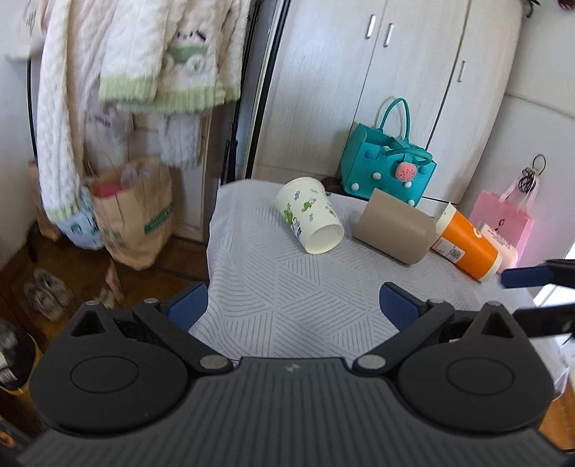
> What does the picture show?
A gripper faces a table with several cups lying on their sides and a teal bag, with cabinet doors behind and hanging towels to the left.
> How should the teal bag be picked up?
Lift it gently by its looped handle, keeping it upright.
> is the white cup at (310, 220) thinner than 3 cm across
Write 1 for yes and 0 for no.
0
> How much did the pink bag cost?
The photo doesn't show what the pink bag cost.
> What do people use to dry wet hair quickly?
A hair dryer
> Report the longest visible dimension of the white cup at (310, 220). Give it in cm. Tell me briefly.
Maybe 10.0 cm.
